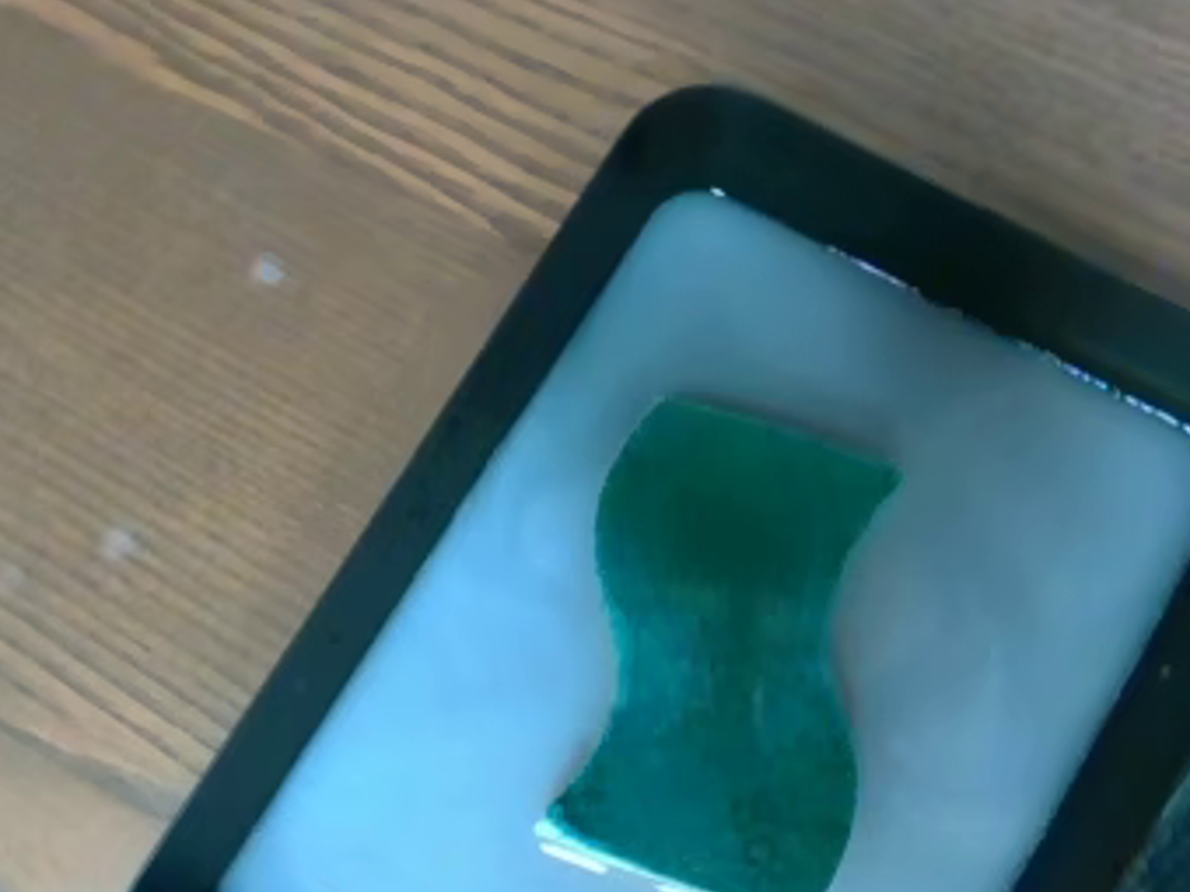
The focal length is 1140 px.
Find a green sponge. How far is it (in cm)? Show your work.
Position in the image: (708, 799)
Edge pixels: (691, 886), (763, 426)
Span in pixels = √((763 − 691)² + (886 − 426)²) = 466 px
Physical span ≈ 11.0 cm
Depth = focal length × physical span / span in pixels = 1140 × 11.0 / 466 = 26.9 cm
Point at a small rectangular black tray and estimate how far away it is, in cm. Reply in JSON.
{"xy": [715, 138], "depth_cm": 29.6}
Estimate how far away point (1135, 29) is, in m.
0.324
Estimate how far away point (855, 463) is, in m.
0.275
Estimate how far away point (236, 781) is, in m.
0.277
